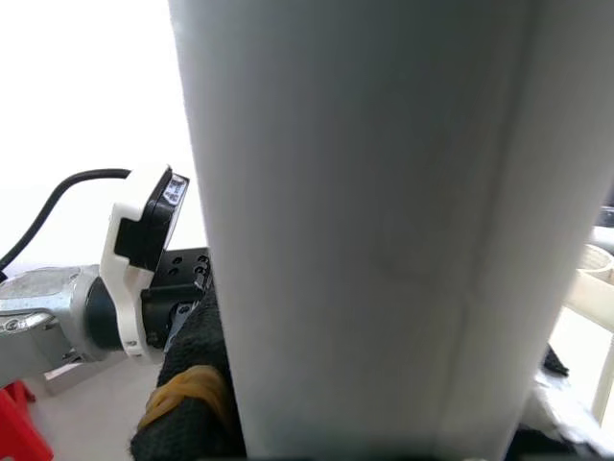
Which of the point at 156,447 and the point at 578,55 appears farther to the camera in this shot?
the point at 156,447

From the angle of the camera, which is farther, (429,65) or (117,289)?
(117,289)

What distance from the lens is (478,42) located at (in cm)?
3.9

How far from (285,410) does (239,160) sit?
4.1 cm

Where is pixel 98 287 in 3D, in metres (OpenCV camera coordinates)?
(-0.119, 0.033, 0.216)

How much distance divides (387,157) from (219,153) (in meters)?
0.022

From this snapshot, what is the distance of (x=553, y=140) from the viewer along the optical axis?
0.139 feet

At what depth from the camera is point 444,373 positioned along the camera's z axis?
0.055m

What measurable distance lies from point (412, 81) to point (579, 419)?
2.42 inches

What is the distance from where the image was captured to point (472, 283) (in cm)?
4.8

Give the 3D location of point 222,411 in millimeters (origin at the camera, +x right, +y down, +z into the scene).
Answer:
(-15, 32, 67)

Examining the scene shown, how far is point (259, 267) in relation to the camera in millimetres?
53

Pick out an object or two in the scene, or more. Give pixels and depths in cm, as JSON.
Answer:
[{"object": "leg", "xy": [384, 221], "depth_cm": 4.5}]

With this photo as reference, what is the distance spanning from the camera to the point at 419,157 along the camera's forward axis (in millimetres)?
42

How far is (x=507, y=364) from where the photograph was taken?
5.7 cm

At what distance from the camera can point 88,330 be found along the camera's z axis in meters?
0.215

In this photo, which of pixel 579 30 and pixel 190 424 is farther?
pixel 190 424

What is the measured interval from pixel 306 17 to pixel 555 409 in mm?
71
